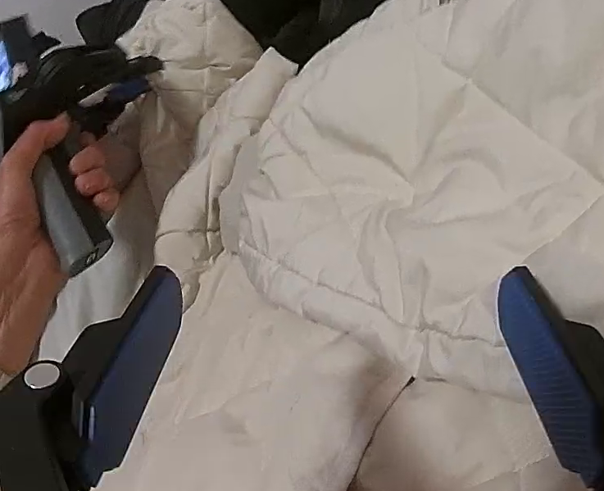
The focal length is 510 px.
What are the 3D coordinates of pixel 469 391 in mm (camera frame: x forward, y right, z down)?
(155, 53, 50)

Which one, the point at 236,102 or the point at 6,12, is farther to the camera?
the point at 6,12

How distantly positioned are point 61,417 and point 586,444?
0.09m

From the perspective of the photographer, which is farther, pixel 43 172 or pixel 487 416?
pixel 43 172

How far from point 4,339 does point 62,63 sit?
0.21m

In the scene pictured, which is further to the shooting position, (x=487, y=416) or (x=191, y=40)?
(x=191, y=40)

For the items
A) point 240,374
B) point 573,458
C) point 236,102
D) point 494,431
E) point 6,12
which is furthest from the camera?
point 6,12

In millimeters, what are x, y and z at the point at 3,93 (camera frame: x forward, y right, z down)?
(320, -228, -101)

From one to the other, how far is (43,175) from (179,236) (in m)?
0.13

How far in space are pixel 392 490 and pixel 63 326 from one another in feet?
1.34

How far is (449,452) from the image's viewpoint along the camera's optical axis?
0.482 ft

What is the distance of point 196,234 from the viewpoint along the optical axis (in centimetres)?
42.4

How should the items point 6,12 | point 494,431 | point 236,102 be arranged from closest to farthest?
point 494,431 → point 236,102 → point 6,12

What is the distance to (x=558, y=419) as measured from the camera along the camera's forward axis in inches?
3.37

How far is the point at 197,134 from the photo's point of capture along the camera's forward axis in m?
0.48

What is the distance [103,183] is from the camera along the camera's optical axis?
13.95 inches

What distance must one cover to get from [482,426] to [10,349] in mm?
289

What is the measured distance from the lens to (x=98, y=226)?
33.8 centimetres

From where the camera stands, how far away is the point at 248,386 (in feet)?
0.84

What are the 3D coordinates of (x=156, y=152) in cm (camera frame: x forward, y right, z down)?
(47.5, -14.4, -8.6)

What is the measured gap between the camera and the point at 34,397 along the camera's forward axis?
7.8cm

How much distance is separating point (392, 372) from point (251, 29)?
0.38 m

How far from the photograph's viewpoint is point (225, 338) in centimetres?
31.5
